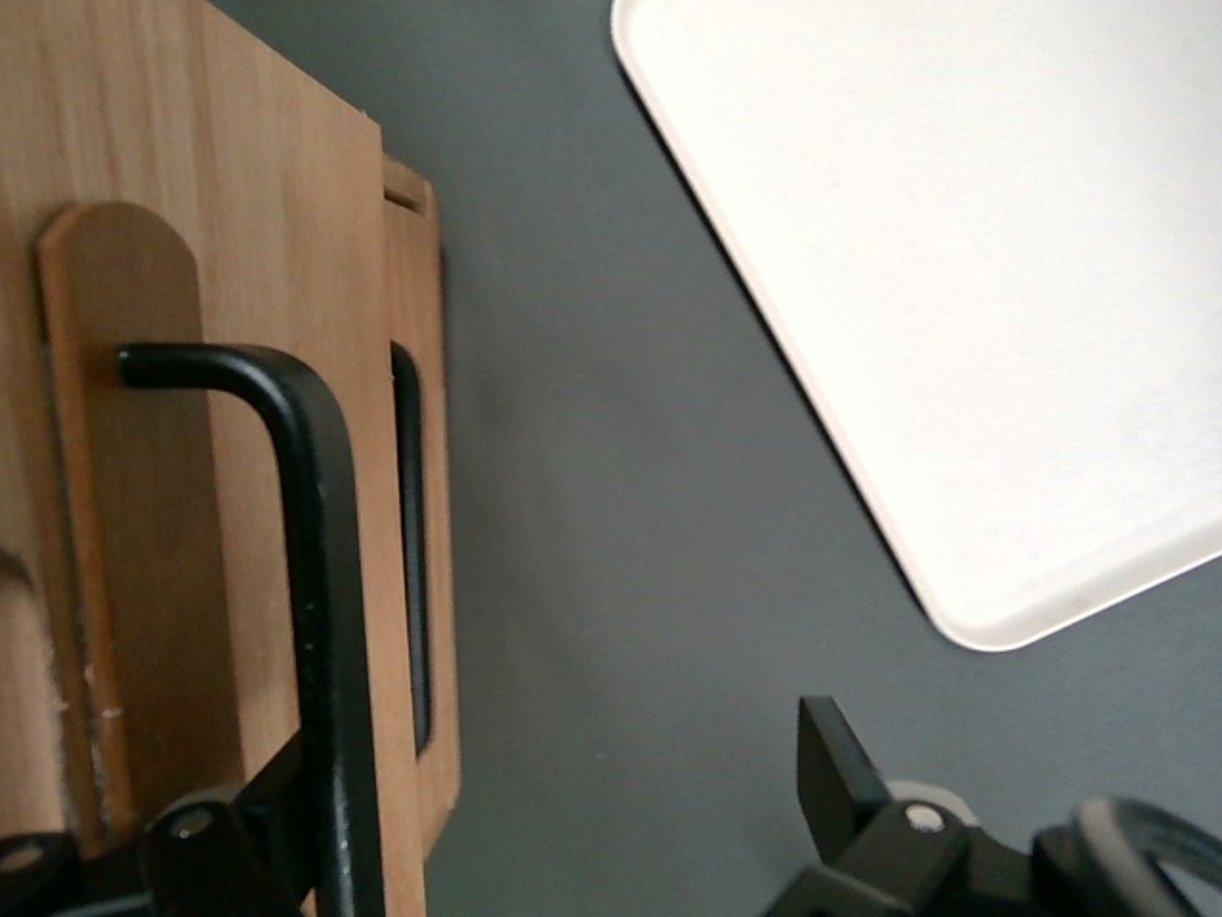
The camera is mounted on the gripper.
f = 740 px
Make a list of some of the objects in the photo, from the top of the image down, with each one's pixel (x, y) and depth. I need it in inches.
1. white tray: [982, 241], 13.8 in
2. wooden cabinet: [146, 644], 4.8 in

